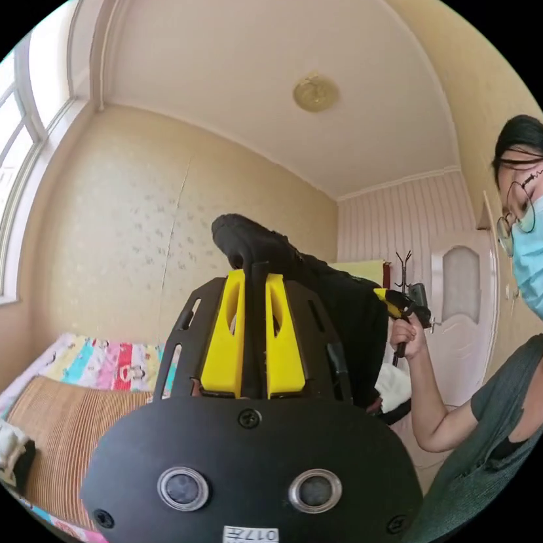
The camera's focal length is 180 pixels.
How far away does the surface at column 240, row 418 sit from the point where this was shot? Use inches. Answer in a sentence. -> Its depth is about 1.8 inches.
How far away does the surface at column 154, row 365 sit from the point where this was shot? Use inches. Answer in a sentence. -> Its depth is about 52.5 inches.
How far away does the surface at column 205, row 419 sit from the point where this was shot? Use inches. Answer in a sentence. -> Its depth is about 1.7 inches.
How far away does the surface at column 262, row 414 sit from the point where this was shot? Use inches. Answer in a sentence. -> Its depth is about 1.8 inches.
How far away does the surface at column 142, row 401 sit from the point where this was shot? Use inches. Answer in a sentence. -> Its depth is about 32.6 inches.
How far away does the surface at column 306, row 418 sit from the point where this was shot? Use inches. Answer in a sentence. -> Its depth is about 1.8 inches.
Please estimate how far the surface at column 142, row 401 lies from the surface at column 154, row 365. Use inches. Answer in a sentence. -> I'd say 21.8 inches.
